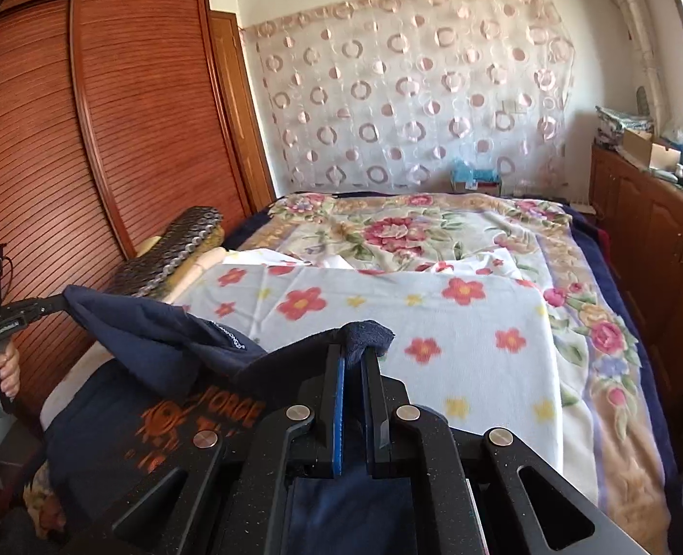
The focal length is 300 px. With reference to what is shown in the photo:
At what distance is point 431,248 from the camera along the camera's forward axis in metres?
0.956

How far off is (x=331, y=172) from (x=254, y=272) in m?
1.894

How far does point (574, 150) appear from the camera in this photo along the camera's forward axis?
1.374m

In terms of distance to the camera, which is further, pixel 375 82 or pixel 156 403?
pixel 375 82

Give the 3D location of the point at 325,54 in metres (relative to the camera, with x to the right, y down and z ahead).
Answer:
(-0.121, -1.511, 1.674)

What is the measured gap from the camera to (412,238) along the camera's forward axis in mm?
1033

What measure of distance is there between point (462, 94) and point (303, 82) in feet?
3.543

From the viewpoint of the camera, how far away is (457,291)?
0.310 metres

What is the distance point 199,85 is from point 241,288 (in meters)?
1.184

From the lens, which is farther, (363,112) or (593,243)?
(363,112)

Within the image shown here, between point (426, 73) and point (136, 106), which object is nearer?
point (136, 106)

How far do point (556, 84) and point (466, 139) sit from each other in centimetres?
74.1

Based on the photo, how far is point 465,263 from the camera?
0.823m

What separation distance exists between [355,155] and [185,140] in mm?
1257

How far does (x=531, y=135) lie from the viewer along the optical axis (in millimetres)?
1461

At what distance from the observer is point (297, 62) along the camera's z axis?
5.777ft

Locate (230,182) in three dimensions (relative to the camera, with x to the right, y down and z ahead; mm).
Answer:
(-531, -455, 1355)

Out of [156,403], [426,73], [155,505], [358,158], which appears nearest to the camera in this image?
[155,505]

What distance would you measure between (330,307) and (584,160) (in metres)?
2.008

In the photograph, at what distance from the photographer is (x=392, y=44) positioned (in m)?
1.506

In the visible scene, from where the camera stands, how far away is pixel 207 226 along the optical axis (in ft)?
1.827

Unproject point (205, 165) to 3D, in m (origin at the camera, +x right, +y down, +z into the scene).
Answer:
(-0.595, -0.491, 1.189)

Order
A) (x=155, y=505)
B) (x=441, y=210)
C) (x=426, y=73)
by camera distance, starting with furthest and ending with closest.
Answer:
(x=426, y=73)
(x=441, y=210)
(x=155, y=505)
